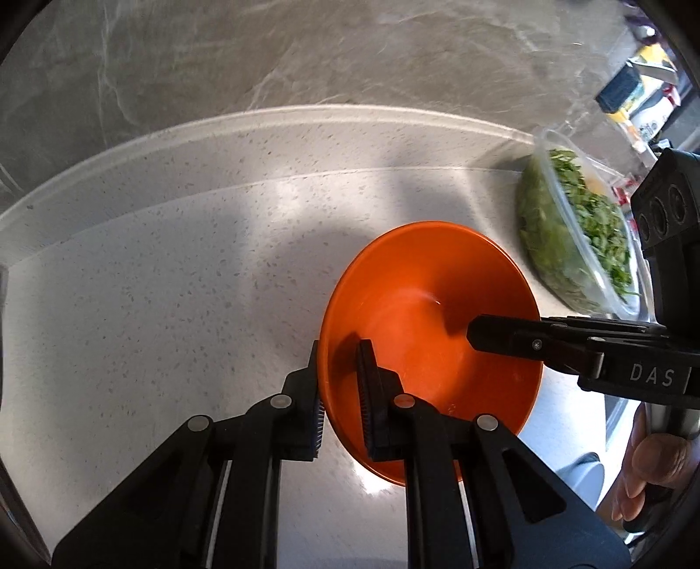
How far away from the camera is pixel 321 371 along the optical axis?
0.095 m

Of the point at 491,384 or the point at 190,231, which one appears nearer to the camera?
the point at 491,384

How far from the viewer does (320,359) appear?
0.097 m

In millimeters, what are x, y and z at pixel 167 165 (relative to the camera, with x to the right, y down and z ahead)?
(-126, -86, 151)

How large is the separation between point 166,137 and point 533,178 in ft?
1.139

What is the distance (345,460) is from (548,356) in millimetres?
142

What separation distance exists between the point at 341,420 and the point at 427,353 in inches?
2.98

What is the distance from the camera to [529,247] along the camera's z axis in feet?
0.802

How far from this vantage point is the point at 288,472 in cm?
15.0

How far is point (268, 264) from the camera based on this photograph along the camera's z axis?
7.71 inches

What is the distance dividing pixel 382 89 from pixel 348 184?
0.094 meters

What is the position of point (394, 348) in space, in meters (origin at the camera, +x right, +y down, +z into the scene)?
(0.028, 0.034, 0.148)

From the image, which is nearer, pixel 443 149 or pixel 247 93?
pixel 247 93

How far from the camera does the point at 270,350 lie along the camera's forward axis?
176 millimetres

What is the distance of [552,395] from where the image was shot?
8.38 inches

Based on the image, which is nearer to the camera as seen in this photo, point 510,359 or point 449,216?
point 510,359

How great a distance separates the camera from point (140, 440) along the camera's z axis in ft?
0.435

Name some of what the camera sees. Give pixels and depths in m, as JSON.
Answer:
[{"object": "orange bowl", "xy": [420, 306], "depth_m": 0.155}]
